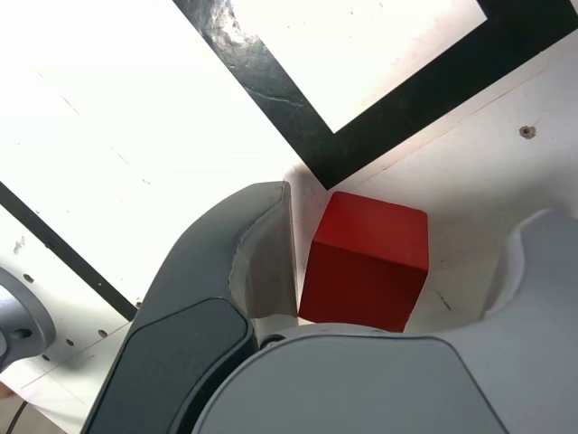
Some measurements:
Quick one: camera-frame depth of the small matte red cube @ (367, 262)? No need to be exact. around 5 inches
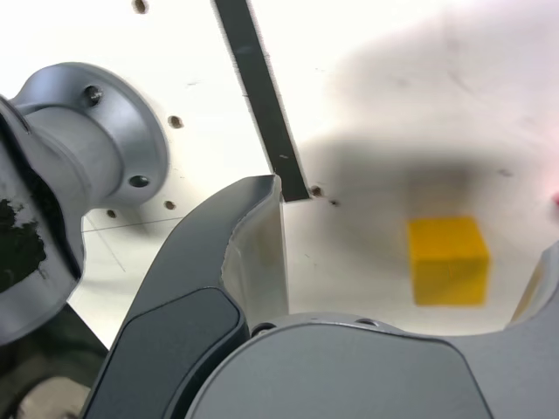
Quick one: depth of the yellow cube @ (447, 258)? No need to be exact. around 8 inches
